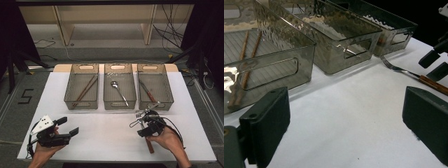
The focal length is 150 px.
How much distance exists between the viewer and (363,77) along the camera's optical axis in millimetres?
325

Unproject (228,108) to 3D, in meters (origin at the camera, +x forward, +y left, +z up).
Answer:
(0.195, 0.140, -0.031)

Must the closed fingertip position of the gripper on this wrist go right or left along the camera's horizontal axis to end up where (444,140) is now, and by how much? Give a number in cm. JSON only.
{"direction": "right", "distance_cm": 4.0}

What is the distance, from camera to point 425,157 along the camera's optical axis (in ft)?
0.676

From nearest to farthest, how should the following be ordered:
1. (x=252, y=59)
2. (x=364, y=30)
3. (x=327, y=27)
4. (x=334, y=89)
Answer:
1. (x=252, y=59)
2. (x=334, y=89)
3. (x=364, y=30)
4. (x=327, y=27)

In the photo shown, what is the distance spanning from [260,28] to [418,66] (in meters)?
0.426

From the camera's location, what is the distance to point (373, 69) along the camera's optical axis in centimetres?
35.8

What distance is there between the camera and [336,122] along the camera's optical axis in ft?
0.732

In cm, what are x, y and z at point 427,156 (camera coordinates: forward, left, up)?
(20.8, -12.6, -9.9)

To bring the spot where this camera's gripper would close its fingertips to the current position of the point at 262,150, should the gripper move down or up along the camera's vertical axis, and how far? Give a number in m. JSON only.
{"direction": "down", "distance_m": 0.021}

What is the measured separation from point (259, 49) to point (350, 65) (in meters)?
0.203

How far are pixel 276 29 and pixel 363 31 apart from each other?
0.207 meters

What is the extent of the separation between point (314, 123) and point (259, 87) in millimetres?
92

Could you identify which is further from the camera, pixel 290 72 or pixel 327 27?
pixel 327 27

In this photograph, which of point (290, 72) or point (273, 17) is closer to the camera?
point (290, 72)

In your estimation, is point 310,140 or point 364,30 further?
point 364,30

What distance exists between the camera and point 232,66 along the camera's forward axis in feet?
0.551

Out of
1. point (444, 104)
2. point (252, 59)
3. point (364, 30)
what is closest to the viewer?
point (444, 104)

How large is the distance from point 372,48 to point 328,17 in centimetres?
19.3

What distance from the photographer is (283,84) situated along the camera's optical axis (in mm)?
237

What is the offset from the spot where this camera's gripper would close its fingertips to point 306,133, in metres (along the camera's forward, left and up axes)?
(0.088, 0.048, -0.058)

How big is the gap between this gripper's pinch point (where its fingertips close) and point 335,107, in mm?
136

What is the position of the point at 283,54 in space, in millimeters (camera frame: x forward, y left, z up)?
(203, 71, 40)

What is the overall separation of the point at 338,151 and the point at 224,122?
15.1 cm

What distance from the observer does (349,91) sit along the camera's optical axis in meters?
0.282

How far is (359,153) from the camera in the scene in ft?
0.635

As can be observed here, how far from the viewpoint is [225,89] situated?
7.00 inches
